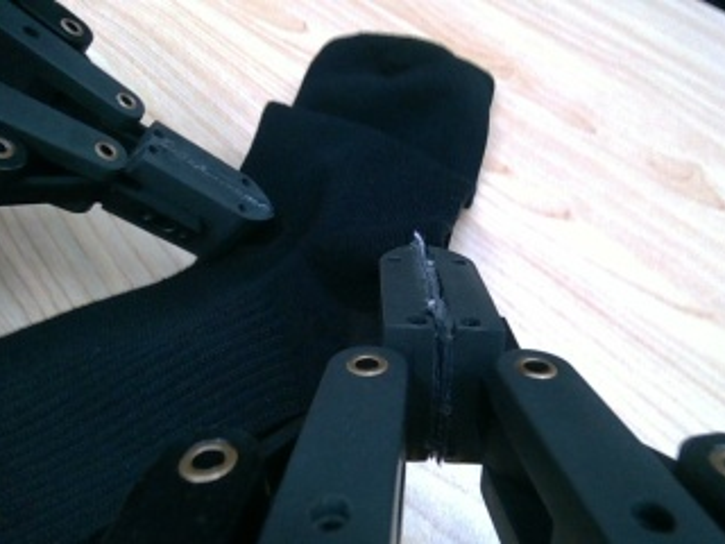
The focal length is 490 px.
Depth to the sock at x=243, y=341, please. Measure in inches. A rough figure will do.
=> 5 inches
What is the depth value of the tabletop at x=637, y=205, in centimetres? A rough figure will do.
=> 21 centimetres
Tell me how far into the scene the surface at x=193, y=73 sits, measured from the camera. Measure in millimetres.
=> 231 millimetres
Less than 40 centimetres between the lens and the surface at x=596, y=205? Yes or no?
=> yes
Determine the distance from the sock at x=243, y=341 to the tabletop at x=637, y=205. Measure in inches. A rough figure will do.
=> 7 inches
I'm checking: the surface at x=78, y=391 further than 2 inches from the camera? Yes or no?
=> yes
